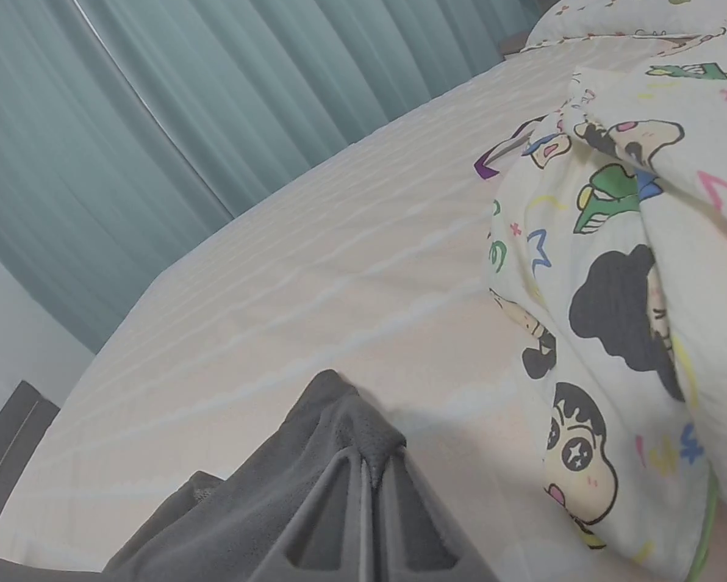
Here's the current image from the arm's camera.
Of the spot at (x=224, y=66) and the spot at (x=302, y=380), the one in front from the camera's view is the spot at (x=302, y=380).
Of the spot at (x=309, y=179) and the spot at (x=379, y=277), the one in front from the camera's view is the spot at (x=379, y=277).
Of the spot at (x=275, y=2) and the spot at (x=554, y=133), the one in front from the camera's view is the spot at (x=554, y=133).
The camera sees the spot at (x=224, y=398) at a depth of 25.5 centimeters.
